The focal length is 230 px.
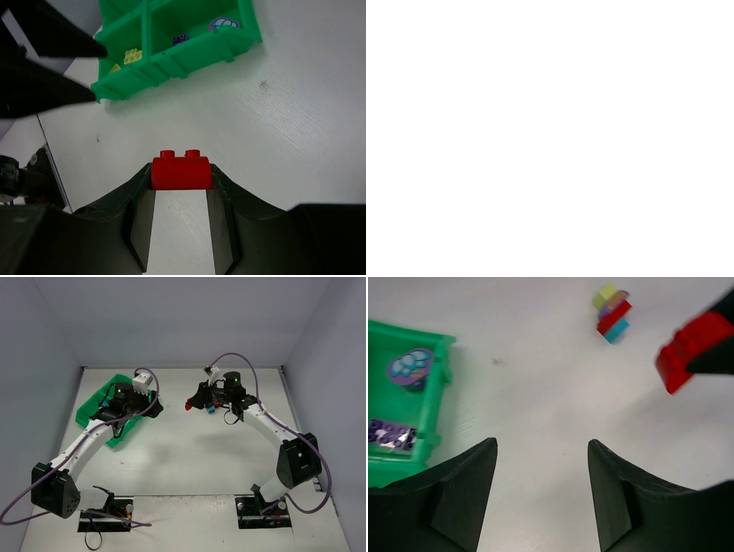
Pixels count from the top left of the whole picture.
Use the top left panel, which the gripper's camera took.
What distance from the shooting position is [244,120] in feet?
1.14

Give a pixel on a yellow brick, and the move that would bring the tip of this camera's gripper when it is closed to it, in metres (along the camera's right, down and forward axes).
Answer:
(133, 56), offset (-0.102, -0.192, 0.328)

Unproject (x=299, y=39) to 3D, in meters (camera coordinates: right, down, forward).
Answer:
(0.179, -0.147, 0.338)

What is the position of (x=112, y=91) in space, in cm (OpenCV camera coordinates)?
(-13.6, -8.9, 44.8)

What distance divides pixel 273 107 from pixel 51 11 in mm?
295

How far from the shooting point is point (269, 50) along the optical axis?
357 millimetres

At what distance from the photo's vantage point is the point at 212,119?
0.37 m

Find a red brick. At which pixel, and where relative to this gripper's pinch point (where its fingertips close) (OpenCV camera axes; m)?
(182,169), offset (0.001, -0.003, -0.029)

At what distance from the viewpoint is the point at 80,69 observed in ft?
1.99

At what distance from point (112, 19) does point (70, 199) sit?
437 mm

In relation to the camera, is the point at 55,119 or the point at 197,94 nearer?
the point at 197,94

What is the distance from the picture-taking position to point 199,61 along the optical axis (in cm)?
38.5

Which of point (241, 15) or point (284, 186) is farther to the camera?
point (241, 15)

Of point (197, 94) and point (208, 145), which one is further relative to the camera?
point (197, 94)

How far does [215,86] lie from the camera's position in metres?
0.39

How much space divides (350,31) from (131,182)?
1.196 feet

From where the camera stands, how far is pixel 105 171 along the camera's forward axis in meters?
0.46

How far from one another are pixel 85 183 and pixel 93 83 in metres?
0.21

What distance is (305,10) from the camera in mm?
345
